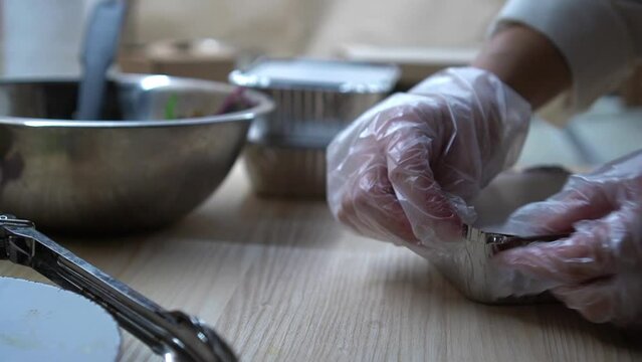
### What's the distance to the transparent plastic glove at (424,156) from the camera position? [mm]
724 mm

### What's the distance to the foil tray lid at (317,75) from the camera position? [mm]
967 mm

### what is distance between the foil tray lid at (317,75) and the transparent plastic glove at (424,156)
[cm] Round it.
26 cm

